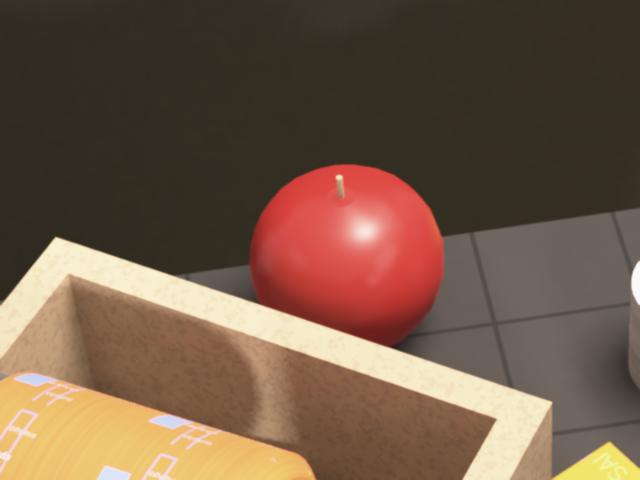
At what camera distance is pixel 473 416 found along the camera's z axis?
28.67 inches

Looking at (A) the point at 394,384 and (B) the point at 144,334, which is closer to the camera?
(A) the point at 394,384

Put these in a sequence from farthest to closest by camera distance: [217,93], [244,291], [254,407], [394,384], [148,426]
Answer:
[217,93] > [244,291] > [254,407] > [394,384] > [148,426]

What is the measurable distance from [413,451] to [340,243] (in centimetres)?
8.8

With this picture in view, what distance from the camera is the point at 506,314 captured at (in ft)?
2.81

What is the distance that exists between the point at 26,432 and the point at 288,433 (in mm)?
143

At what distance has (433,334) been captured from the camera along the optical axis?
2.794 feet

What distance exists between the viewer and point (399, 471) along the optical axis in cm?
77.2

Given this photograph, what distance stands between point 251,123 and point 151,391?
44.5 cm

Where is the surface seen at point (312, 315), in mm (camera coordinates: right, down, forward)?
(-3, 28, 806)

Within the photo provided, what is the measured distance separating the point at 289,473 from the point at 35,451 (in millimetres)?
80

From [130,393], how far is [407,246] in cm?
12.1

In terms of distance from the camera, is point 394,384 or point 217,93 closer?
point 394,384

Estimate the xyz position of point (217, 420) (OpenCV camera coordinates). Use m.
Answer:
(-0.039, 0.068, 0.806)

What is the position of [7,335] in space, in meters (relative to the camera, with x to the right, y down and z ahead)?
(-0.112, 0.034, 0.766)

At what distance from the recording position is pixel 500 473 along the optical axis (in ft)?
2.32

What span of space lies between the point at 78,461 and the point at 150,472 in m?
0.02

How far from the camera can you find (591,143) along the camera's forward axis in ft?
4.22

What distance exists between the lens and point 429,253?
81.4 centimetres

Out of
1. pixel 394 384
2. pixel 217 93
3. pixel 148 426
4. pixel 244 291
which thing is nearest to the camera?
pixel 148 426

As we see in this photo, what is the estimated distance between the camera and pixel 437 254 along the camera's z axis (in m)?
0.82

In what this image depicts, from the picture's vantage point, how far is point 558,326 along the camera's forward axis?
0.85m
